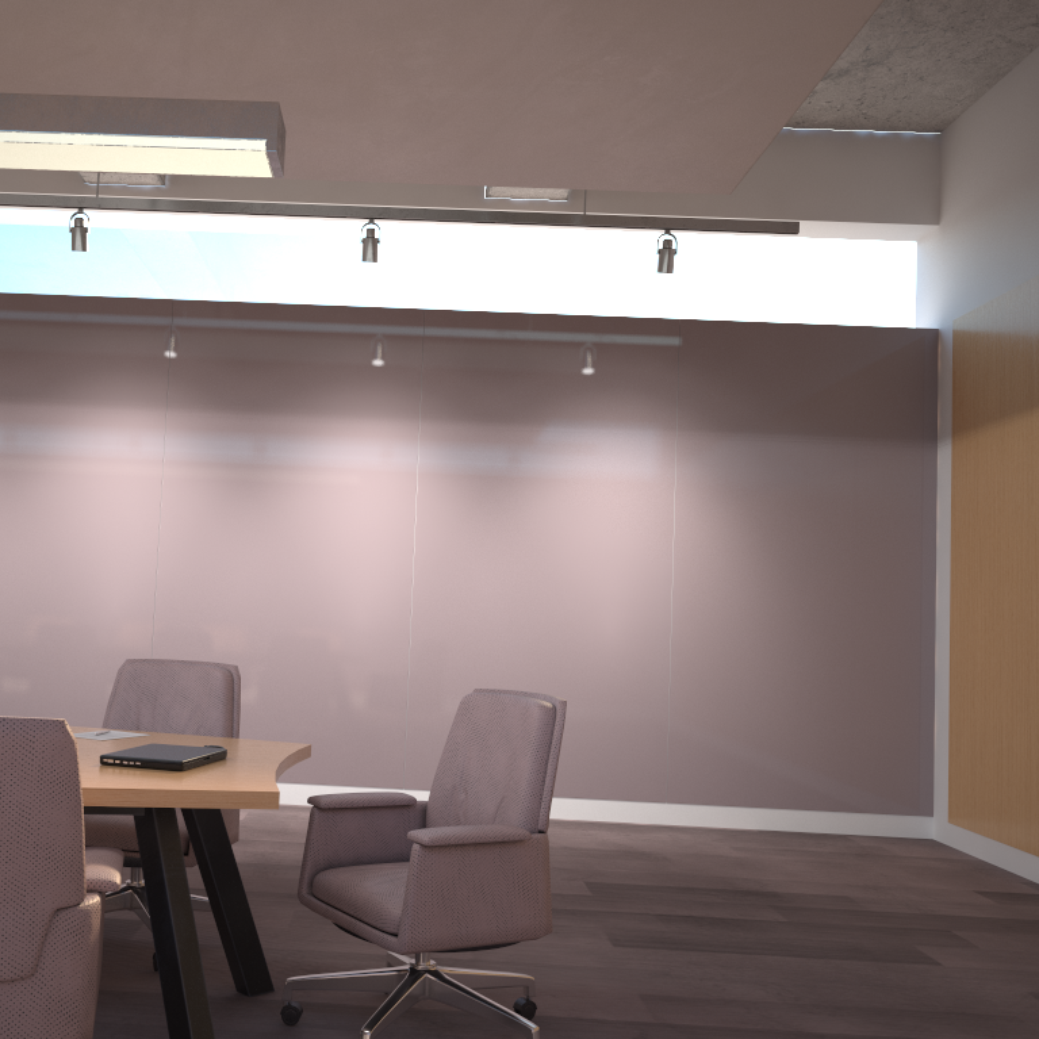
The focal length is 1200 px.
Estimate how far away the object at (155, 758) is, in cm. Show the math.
Endpoints: (100, 755), (225, 758)
Real span ≈ 32.9 cm
Span in pixels = √((225 − 100)² + (758 − 755)²) = 125 px
Depth = focal length × real span ÷ span in pixels = 1200 × 32.9 ÷ 125 = 315.8 cm
